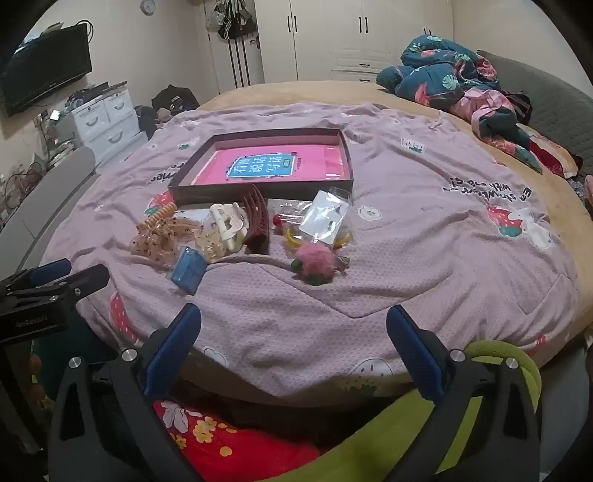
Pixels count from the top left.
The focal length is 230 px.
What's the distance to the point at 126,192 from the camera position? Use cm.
about 41.2 cm
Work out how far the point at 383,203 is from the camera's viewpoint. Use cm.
about 31.6 cm
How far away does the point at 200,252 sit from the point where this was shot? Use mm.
about 270 mm
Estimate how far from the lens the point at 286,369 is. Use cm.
about 18.9 cm
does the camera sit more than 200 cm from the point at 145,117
no
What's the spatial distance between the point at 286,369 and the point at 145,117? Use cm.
about 193.6 cm
